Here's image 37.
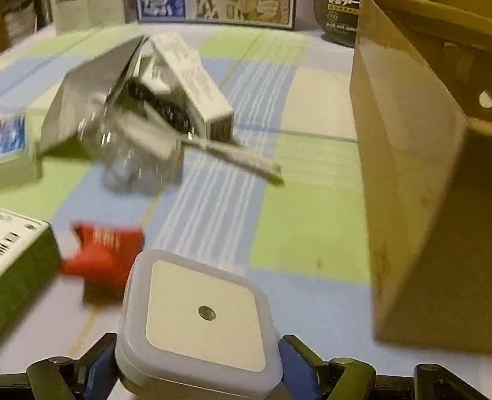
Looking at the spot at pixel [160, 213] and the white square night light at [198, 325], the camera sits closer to the white square night light at [198, 325].
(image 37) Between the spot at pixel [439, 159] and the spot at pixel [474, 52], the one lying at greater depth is the spot at pixel [474, 52].
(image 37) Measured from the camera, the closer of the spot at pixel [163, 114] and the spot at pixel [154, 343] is the spot at pixel [154, 343].
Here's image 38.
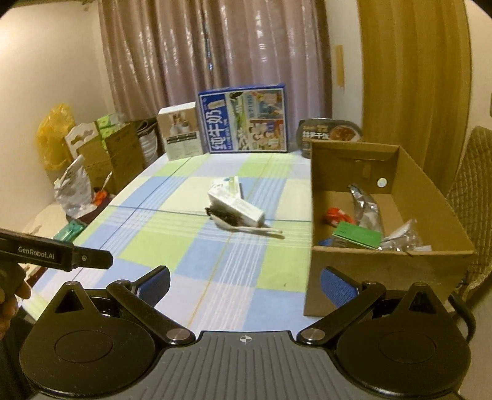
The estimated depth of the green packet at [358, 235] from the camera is 23.8 cm.
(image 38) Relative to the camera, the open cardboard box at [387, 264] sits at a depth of 20.1 cm.
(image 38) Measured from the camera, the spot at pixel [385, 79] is 58.7 cm away.
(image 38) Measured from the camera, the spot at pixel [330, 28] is 101.7 cm away.
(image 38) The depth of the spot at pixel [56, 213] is 114.9 cm.
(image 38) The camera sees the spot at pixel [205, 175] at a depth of 67.7 cm.
